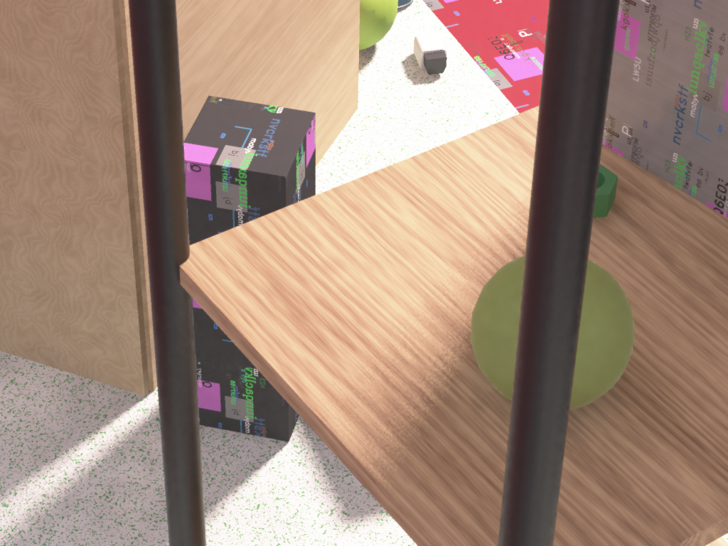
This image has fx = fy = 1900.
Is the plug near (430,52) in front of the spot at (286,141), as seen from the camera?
No
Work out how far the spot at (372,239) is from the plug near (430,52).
67.1 cm
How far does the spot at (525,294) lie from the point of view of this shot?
58.9 cm
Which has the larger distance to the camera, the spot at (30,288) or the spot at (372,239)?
The spot at (30,288)
